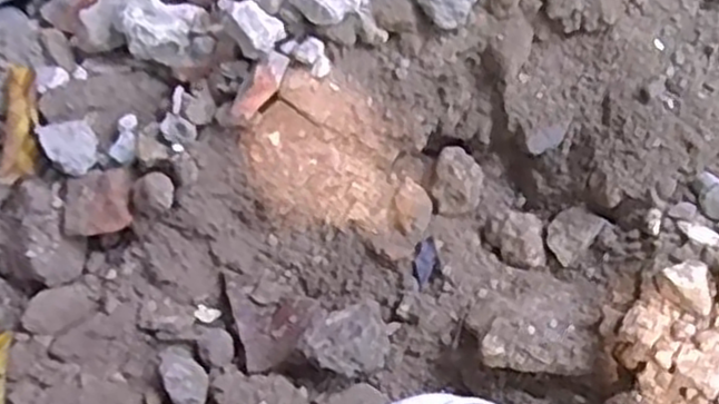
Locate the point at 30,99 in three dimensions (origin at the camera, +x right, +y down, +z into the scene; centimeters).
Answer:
(-24.9, -7.8, 68.4)

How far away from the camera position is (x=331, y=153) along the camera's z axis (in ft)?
2.15

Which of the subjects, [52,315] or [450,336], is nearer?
[450,336]

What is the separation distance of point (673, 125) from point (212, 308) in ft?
1.33

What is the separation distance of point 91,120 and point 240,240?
5.75 inches

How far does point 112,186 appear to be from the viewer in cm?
66.1

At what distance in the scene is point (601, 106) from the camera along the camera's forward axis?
0.63 m

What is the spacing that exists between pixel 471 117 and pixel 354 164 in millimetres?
101

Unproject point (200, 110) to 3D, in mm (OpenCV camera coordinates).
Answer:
(-115, -68, 644)

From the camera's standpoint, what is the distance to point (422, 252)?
2.144ft

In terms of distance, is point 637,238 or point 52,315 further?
point 52,315

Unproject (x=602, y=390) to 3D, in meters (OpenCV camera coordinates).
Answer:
(0.177, 0.137, 0.568)

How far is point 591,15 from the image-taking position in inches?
24.53

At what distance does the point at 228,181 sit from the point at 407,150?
14.2cm

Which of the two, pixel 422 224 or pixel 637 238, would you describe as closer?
pixel 637 238

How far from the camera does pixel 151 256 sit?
67.8 centimetres

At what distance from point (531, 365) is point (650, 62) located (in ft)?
0.85

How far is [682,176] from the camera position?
607 millimetres

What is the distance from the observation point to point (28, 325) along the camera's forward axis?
0.68 metres

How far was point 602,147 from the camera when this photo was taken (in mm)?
629

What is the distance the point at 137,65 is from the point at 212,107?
0.292 ft
